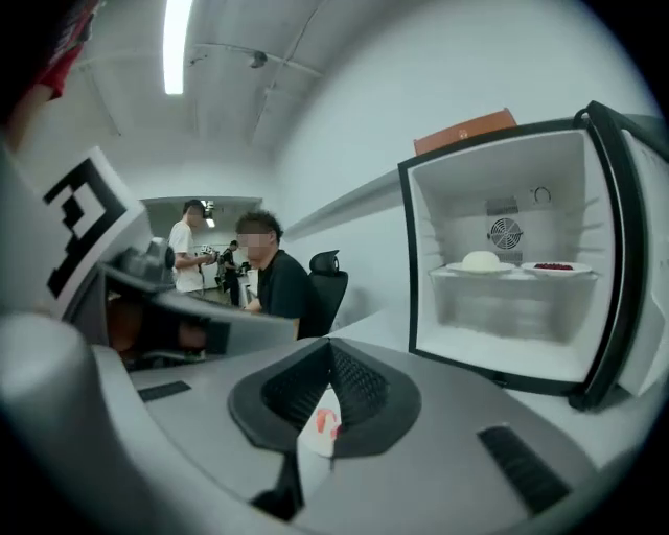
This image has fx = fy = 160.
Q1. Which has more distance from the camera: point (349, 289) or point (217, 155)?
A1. point (217, 155)

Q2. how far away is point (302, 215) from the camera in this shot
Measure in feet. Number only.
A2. 5.6

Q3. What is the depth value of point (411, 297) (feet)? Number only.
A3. 1.1

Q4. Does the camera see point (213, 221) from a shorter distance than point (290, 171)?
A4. No

